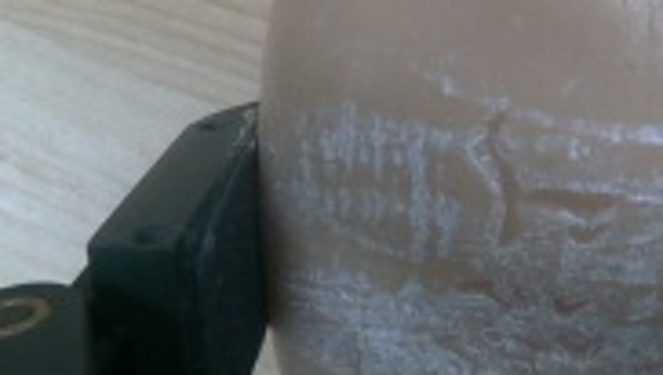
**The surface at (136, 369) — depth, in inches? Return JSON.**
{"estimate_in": 2.9}

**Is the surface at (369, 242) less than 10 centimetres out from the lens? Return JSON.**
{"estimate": true}

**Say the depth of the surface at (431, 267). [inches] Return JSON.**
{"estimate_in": 2.9}

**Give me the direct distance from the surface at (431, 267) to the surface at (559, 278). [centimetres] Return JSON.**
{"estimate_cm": 1.2}

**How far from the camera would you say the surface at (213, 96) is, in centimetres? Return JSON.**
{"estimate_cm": 17.1}

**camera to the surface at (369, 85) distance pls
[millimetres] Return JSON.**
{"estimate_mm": 68}

